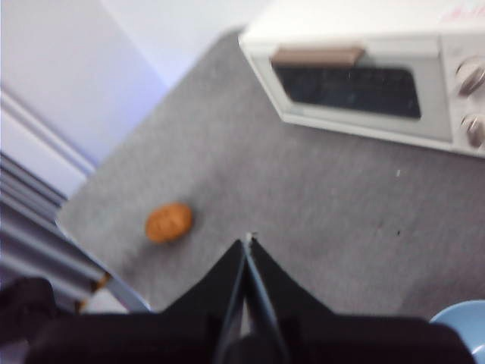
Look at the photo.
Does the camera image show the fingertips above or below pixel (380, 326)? above
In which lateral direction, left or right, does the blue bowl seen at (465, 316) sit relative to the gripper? right
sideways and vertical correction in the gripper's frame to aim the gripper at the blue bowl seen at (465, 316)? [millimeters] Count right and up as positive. (201, -159)
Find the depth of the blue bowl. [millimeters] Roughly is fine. 316
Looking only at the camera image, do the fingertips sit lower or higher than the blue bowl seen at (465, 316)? higher
